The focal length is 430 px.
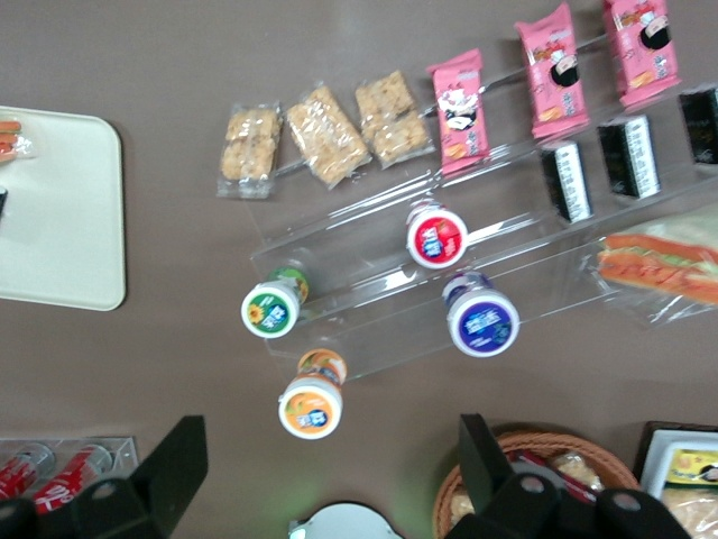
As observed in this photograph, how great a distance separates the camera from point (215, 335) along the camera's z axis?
629 mm

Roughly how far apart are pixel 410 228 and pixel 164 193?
36.6 centimetres

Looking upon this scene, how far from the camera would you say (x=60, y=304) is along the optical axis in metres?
0.630

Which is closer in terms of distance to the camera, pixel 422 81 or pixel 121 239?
pixel 422 81

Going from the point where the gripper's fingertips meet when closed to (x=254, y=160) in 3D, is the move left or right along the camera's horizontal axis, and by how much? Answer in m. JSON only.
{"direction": "left", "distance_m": 0.122}

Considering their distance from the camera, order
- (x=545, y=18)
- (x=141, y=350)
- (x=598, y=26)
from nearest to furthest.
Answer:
(x=545, y=18), (x=598, y=26), (x=141, y=350)

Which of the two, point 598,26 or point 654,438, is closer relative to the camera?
point 598,26

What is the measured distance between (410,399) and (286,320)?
0.285m

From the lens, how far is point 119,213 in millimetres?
588

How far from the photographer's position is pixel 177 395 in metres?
0.658

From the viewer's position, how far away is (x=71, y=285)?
620 mm

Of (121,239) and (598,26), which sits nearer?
(598,26)

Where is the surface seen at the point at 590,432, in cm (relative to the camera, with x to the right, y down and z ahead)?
(33.4, 24.0, 63.2)

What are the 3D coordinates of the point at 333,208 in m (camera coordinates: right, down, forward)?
(-0.040, -0.082, 0.571)

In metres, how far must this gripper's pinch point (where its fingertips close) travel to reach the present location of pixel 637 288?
0.345

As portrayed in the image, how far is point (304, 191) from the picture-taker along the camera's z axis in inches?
22.39

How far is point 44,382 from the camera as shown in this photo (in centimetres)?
66.7

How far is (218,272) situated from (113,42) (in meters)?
0.317

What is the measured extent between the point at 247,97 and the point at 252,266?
0.221 meters

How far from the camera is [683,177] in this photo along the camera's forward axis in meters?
0.519

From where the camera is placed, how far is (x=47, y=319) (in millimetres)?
639

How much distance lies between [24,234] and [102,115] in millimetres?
211

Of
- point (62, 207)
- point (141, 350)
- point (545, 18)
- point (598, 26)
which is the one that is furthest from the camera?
point (141, 350)

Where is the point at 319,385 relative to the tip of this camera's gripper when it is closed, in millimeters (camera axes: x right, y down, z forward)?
(-30, 49, 228)

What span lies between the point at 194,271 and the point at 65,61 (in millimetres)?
310

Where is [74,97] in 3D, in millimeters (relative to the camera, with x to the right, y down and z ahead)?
(-377, -226, 558)

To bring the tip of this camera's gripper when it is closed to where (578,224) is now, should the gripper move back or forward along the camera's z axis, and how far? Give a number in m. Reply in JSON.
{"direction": "forward", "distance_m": 0.267}
